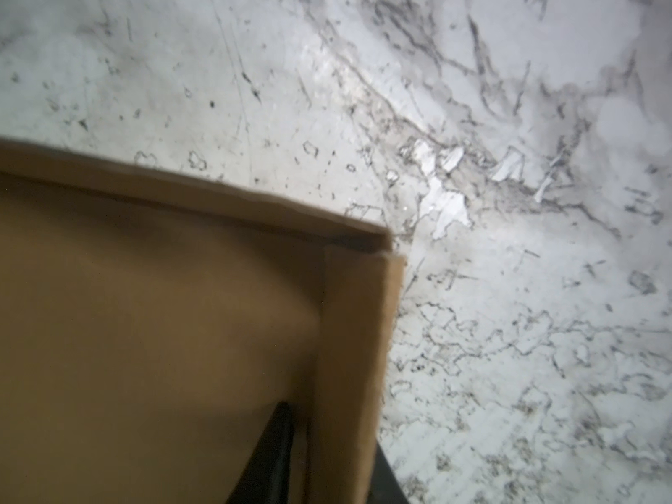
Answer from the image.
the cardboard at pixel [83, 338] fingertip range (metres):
0.075
